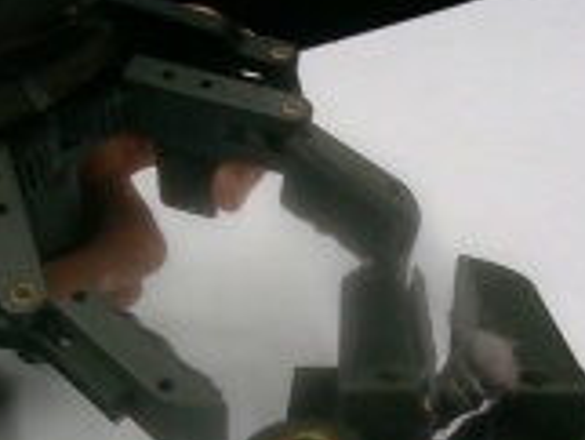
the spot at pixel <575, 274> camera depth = 361 mm
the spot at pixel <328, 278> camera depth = 398 mm
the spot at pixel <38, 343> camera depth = 167 mm
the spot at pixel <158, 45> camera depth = 226 mm
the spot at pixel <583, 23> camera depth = 538 mm
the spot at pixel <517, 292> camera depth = 98 mm
